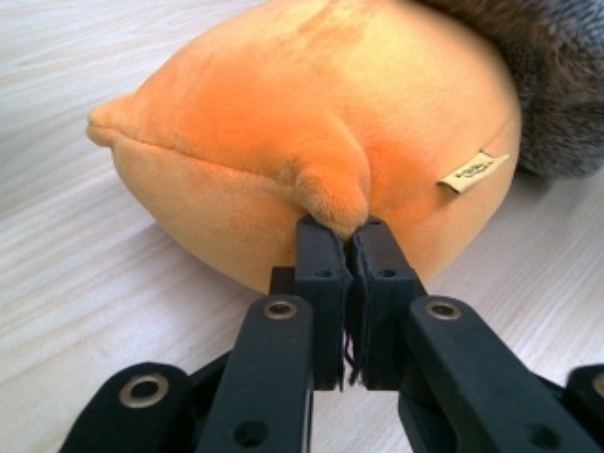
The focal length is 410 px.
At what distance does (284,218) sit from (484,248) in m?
0.13

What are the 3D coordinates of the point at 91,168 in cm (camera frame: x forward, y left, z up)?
(19.8, 10.2, 2.8)

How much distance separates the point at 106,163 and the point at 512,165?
18.0cm

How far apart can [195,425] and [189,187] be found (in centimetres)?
6.9

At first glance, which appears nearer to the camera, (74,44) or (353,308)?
(353,308)

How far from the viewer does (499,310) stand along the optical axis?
0.18 meters

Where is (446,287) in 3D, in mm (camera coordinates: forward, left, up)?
(180, -64, -27)

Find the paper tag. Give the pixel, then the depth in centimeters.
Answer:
[472,170], 11.7 centimeters

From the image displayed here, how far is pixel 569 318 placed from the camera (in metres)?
0.18

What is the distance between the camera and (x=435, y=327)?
6.7cm

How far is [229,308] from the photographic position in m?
0.16

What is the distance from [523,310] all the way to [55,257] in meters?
0.20

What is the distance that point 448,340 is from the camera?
2.52 inches

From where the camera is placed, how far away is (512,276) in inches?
7.39

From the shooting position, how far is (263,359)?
0.198 ft

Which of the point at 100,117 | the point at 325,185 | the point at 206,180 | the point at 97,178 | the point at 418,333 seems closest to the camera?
the point at 418,333

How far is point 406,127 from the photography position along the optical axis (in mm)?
124

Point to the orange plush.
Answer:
(319, 121)

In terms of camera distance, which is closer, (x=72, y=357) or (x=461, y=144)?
(x=461, y=144)
